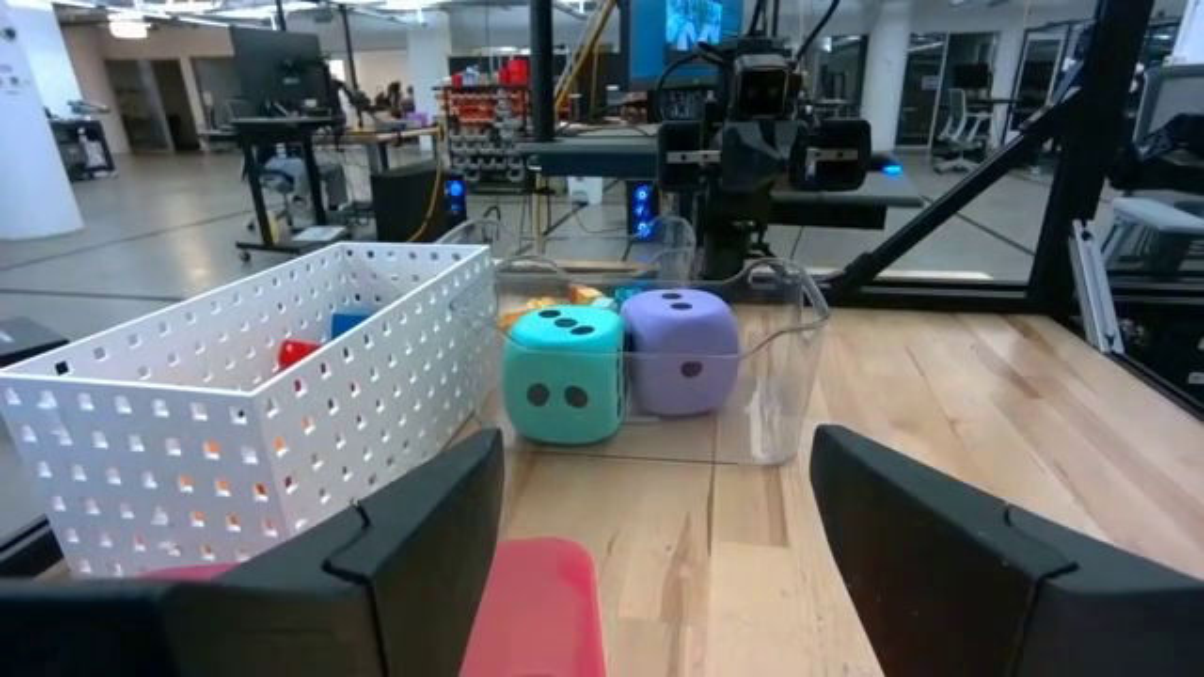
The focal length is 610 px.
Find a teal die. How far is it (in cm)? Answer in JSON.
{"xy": [561, 356], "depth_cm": 41.2}
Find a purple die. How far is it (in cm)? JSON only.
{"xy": [680, 320], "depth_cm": 45.3}
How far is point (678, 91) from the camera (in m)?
0.618
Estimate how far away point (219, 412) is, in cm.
26.2
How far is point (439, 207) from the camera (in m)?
4.466
